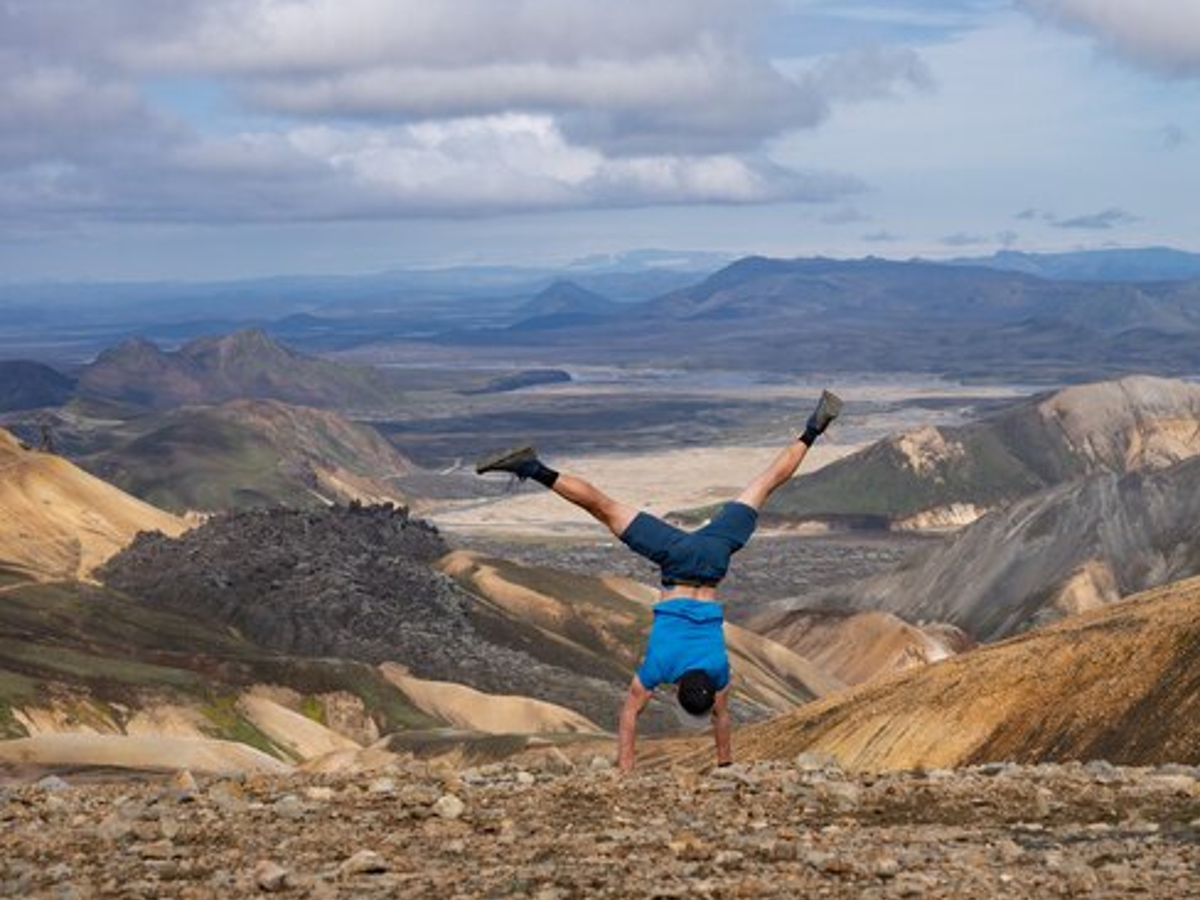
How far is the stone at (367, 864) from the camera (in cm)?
1202.3
